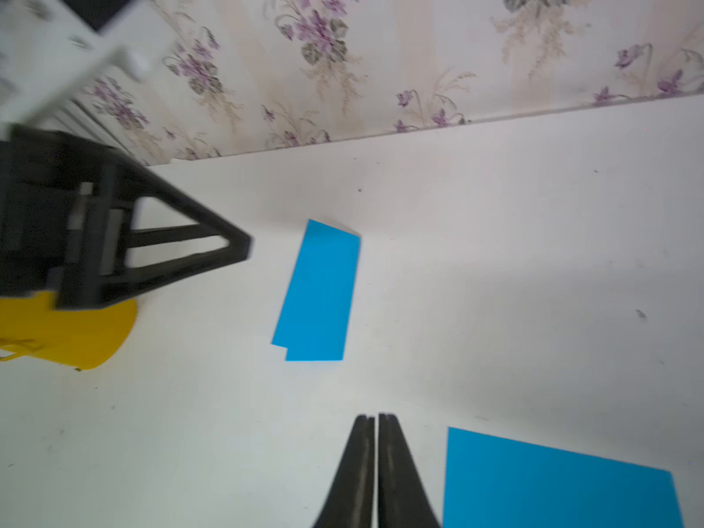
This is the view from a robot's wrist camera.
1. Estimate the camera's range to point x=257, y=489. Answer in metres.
It's roughly 0.228 m from the lens.
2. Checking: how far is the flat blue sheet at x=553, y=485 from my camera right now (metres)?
0.166 m, roughly.
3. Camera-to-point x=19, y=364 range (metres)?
That's 0.427 m.
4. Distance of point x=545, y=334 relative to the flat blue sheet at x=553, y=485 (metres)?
Best guess: 0.086 m.
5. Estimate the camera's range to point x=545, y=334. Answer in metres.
Around 0.205 m.
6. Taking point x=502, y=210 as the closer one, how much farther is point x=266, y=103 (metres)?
It's 0.186 m farther away.
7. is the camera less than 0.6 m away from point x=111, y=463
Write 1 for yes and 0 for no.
1
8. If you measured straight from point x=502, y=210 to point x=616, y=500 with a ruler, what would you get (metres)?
Looks like 0.204 m.
